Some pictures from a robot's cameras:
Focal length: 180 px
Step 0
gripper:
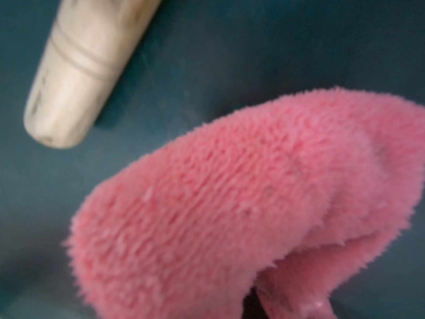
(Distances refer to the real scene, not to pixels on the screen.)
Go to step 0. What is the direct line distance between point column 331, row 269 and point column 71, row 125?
13.4cm
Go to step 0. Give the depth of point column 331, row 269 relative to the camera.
8.4cm
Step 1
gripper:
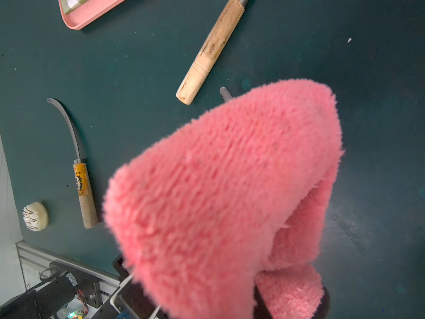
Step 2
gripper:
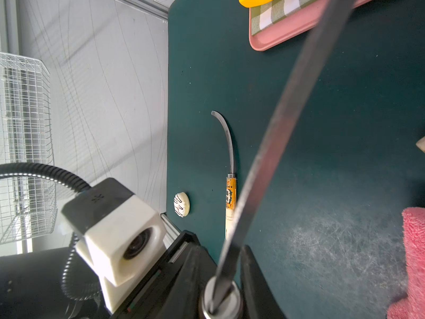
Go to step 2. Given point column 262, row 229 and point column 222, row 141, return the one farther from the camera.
point column 222, row 141
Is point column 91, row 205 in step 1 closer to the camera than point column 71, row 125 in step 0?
nope
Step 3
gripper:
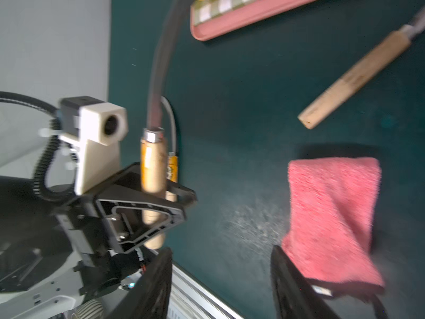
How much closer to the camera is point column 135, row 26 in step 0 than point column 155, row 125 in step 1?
23.8cm
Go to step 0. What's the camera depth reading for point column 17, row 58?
9.8cm
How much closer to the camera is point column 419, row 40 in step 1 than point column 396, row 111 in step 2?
3.1cm
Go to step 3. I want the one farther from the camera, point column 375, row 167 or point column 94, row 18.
point column 94, row 18
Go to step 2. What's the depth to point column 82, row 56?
54.5cm
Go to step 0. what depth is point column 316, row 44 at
6.4cm
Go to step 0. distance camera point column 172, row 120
9.0cm
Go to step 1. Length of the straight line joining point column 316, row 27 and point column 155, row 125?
25.0cm
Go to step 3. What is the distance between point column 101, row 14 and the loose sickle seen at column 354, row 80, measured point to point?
78.7cm
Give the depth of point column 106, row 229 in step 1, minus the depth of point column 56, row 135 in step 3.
22.9cm
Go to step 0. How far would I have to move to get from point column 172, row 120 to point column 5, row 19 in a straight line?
9.5cm
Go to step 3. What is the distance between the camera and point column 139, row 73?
51.5cm
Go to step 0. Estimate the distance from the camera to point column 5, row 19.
9.0cm
